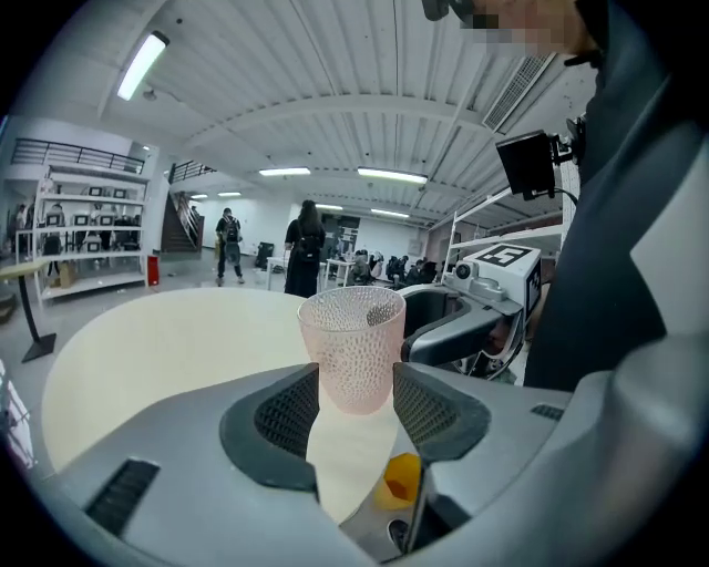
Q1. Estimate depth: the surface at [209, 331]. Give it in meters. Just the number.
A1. 0.41

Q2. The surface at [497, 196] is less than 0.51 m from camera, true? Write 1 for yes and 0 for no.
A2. 0

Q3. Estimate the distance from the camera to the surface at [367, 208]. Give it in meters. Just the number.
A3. 4.74

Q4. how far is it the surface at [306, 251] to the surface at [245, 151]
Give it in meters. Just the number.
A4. 3.18

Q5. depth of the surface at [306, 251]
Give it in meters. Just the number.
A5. 1.97

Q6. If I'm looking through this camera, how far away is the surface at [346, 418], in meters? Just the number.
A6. 0.26

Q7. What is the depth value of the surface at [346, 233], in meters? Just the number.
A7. 4.90

